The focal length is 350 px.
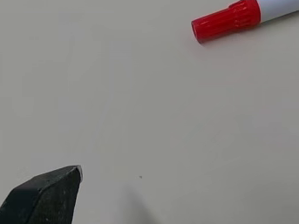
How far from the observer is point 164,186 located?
12.8cm

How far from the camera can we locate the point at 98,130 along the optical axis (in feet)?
0.485

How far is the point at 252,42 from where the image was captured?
6.34 inches

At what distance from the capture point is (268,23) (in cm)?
16.4

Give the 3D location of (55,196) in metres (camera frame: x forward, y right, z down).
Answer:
(0.081, -0.022, 0.020)

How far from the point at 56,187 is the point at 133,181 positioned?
0.053m

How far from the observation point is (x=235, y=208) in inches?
4.60

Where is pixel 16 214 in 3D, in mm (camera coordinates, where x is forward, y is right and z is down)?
(67, -26, 20)

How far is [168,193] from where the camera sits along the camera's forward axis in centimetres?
12.6

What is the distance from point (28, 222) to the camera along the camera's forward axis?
0.065 meters

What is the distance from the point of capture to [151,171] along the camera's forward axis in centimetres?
13.2

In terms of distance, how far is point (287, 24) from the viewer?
16.3 centimetres

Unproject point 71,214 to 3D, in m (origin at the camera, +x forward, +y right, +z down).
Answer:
(0.094, -0.022, 0.029)
